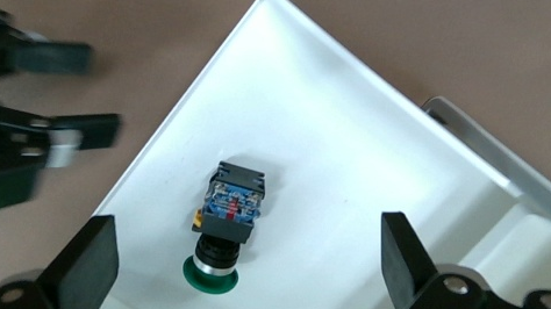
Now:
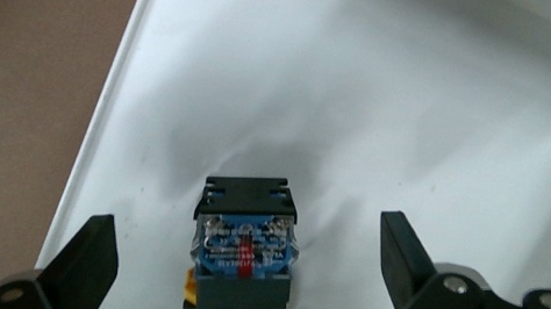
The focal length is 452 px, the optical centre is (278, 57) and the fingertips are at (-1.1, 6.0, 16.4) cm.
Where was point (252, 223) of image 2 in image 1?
[240, 192]
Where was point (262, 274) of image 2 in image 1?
[238, 220]
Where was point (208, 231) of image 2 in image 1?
[216, 190]
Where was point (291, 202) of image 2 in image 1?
[263, 187]
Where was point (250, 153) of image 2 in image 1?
[247, 155]
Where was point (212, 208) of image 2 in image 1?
[221, 179]
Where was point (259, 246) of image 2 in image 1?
[241, 205]
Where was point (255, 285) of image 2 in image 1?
[233, 225]
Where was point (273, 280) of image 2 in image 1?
[243, 225]
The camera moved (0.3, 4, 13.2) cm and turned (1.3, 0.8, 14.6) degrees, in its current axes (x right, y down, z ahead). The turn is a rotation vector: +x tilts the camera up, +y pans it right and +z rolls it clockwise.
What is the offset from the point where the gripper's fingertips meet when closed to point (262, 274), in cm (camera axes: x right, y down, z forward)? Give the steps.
Match in image 1: (238, 220)
Lens distortion: small
With the camera's turn undone = (238, 220) rotated by (-1.3, -0.8, -14.6) degrees = (275, 237)
Disparity in y = 237 - 274 = -37 px
Pixels from centre = 237 - 57 = 180 px
Depth = (focal length × move down - pixels from centre × move ahead) / disparity = (452 × 4 - 180 × 13.2) / (-37) = (1808 - 2376) / (-37) = -568 / (-37) = 15.4 cm
Right of the camera = (x - centre x) × depth / focal length = (262 - 278) × 15.4 / 452 = -0.5 cm
Down from the camera = (y - centre y) × depth / focal length = (274 - 57) × 15.4 / 452 = 7.4 cm
From the fingertips = (right, down, depth) - fingertips = (-0.5, 7.4, 15.4) - (-1.1, 6.0, 16.4) = (0.6, 1.4, -1.0) cm
Between the fingers? maybe
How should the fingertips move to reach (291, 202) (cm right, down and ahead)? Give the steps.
Match in image 1: (263, 187)
Lens distortion: small
With the camera's turn undone = (263, 187) rotated by (-1.3, -0.8, -14.6) degrees = (291, 198)
Disparity in y = 198 - 202 = -4 px, too small to triangulate
Estimated depth ≈ 17.5 cm
Right of the camera = (x - centre x) × depth / focal length = (291 - 278) × 17.5 / 452 = 0.5 cm
Down from the camera = (y - centre y) × depth / focal length = (202 - 57) × 17.5 / 452 = 5.6 cm
From the fingertips = (right, down, depth) - fingertips = (0.5, 5.6, 17.5) - (-1.1, 6.0, 16.4) = (1.6, -0.4, 1.1) cm
Between the fingers? maybe
